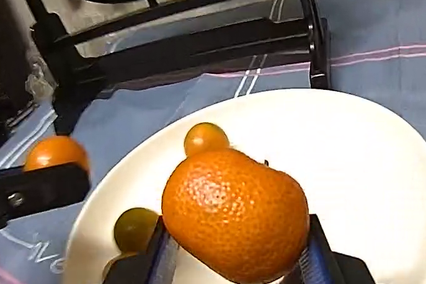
Give the 3D distance separating the plate at column 370, row 159 and the bumpy mandarin at column 235, row 216. (in millimetres)

About 177 mm apart.

Ignore everything else; how wide is the bumpy mandarin at column 235, row 216 (millimetres)?

About 44 mm across.

I want to know how far the bumpy mandarin at column 235, row 216 is from the camera. (in millimetres)

I'd estimate 97 mm.

How far back from the lens is the plate at column 370, row 159 (millimetres)?

Around 249 mm.

